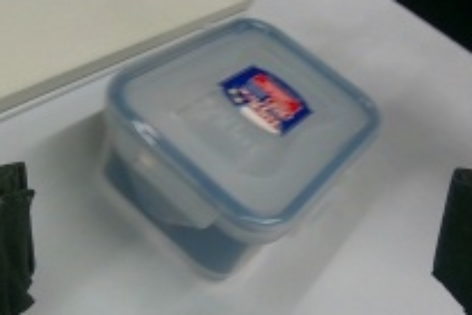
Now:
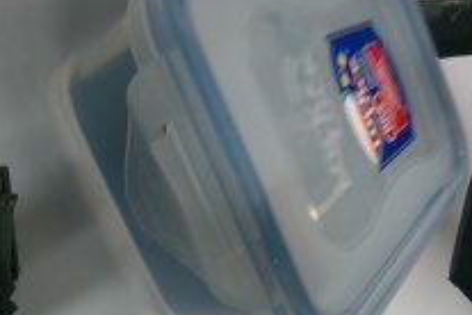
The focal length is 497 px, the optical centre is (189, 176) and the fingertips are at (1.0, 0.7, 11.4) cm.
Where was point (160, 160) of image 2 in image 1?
[141, 172]
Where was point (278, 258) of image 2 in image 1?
[215, 191]
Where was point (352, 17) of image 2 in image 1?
[236, 68]
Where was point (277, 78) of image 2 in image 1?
[190, 113]
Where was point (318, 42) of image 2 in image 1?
[213, 88]
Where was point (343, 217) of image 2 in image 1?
[258, 163]
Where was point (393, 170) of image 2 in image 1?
[295, 133]
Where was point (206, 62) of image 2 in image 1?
[145, 121]
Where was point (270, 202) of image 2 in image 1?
[202, 167]
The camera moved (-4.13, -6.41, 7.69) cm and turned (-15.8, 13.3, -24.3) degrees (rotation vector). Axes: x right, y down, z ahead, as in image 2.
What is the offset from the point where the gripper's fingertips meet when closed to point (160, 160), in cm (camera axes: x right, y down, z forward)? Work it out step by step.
Same point in image 1: (141, 172)
Lens distortion: small
Without the rotation = (141, 172) rotated by (15.8, -13.3, 24.3) degrees = (55, -17)
Parallax in y = -17 − 160 = -177 px
Pixels from centre = -17 − 176 = -193 px
Depth = (focal length × move down − pixels from centre × move ahead) / parallax = (497 × (-6.41) − (-193) × 7.69) / (-177) = (-3185.77 − (-1484.17)) / (-177) = -1701.6 / (-177) = 9.6 cm
Right of the camera = (x − centre x) × depth / focal length = (160 − 189) × 9.6 / 497 = -0.6 cm
Down from the camera = (y − centre y) × depth / focal length = (160 − 176) × 9.6 / 497 = -0.3 cm
Offset = (right, down, depth) − fingertips = (-0.6, -0.3, 9.6) − (1.0, 0.7, 11.4) = (-1.6, -1.0, -1.8) cm
Would closing now pinch that exact spot? maybe
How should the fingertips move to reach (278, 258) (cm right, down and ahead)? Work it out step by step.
Same point in image 1: (215, 191)
Lens distortion: small
Without the rotation = (215, 191) rotated by (15.8, -13.3, 24.3) degrees = (121, 39)
Parallax in y = 39 − 258 = -219 px
Pixels from centre = 39 − 176 = -137 px
Depth = (focal length × move down − pixels from centre × move ahead) / parallax = (497 × (-6.41) − (-137) × 7.69) / (-219) = (-3185.77 − (-1053.53)) / (-219) = -2132.24 / (-219) = 9.7 cm
Right of the camera = (x − centre x) × depth / focal length = (278 − 189) × 9.7 / 497 = 1.7 cm
Down from the camera = (y − centre y) × depth / focal length = (258 − 176) × 9.7 / 497 = 1.6 cm
Offset = (right, down, depth) − fingertips = (1.7, 1.6, 9.7) − (1.0, 0.7, 11.4) = (0.7, 0.9, -1.7) cm
Would closing now pinch that exact spot? yes
